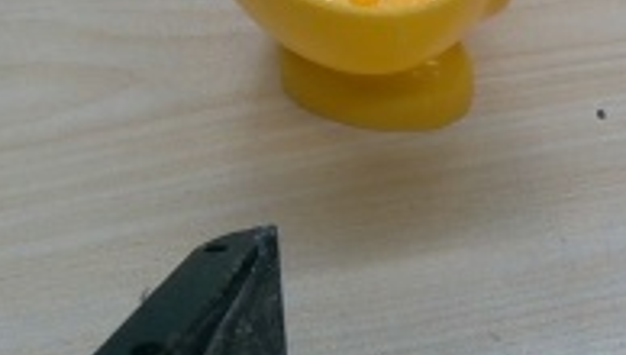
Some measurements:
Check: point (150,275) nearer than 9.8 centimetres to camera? Nope.
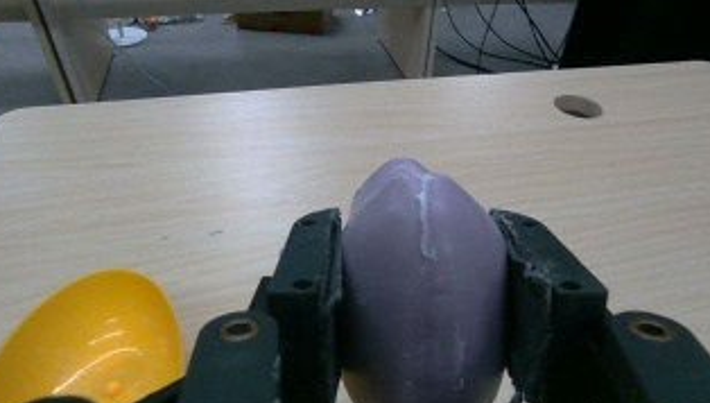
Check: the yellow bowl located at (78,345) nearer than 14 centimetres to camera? Nope.
